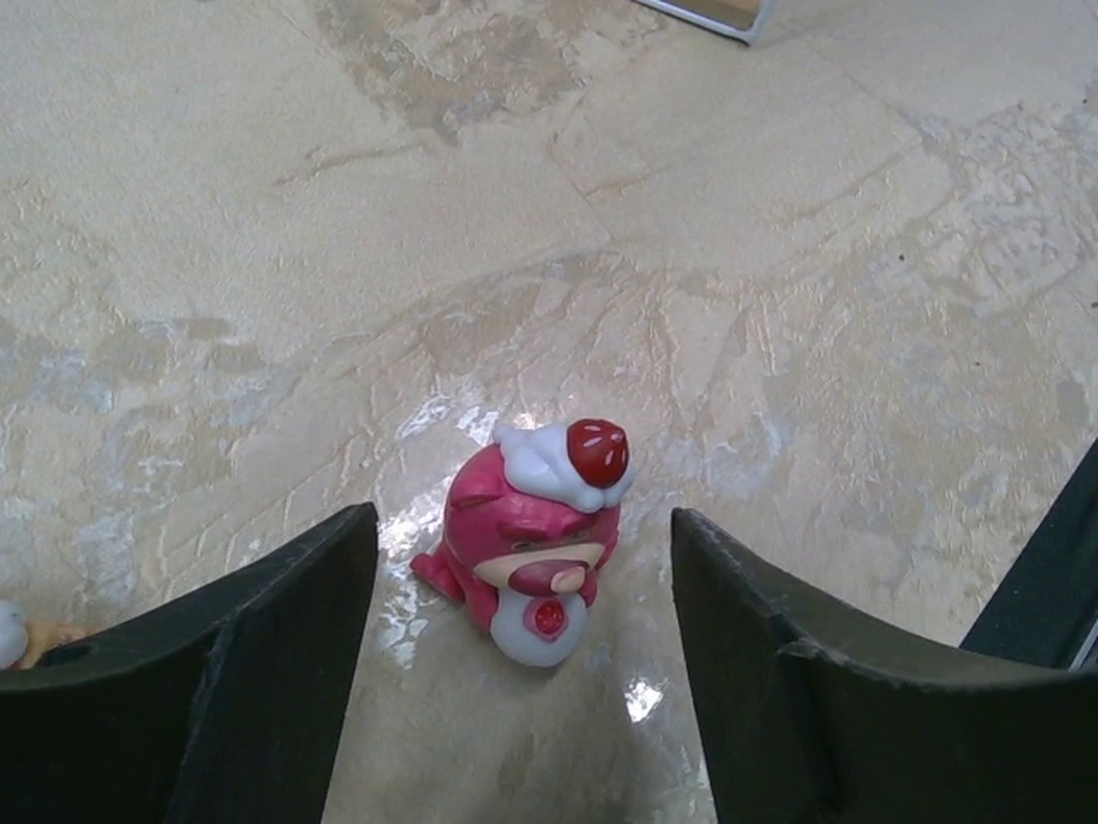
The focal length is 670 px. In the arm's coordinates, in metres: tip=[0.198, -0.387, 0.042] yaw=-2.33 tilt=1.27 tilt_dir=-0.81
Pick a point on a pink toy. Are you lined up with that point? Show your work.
Pink toy: pixel (532, 515)
Where the gripper would land if lowered straight down: (523, 528)
Offset right in the picture ≈ -0.002 m
Offset up in the picture ≈ -0.004 m
Picture right, in the arm's axes = (cos(yaw), sin(yaw)) = (cos(-2.33), sin(-2.33)) = (-0.688, -0.725)
Picture up, in the arm's axes = (-sin(yaw), cos(yaw)) = (0.725, -0.688)
Move = offset right × picture right + offset up × picture up = -0.002 × (-0.688, -0.725) + (-0.004) × (0.725, -0.688) = (-0.002, 0.004) m
Target = tip + move = (0.198, -0.387) + (-0.002, 0.004) = (0.196, -0.383) m
Distance to move = √((-0.002)² + 0.004²) = 0.004 m
Lined up (within 0.02 m)? 0.004 < 0.02, so yes
